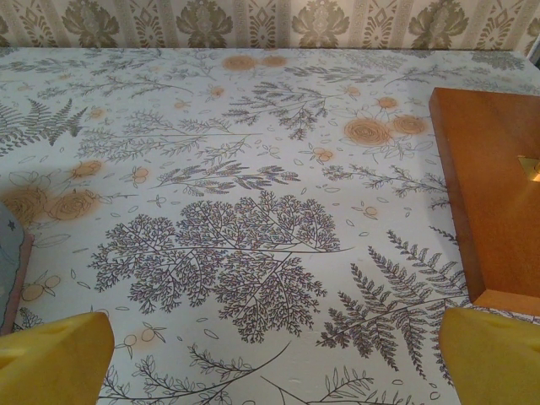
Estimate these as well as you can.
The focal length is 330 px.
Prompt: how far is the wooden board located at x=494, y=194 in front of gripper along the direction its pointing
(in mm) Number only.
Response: 128

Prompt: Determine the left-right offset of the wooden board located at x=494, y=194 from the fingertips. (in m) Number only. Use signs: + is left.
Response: -0.147

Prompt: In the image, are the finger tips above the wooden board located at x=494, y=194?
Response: no

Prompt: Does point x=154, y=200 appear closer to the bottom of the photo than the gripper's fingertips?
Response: no

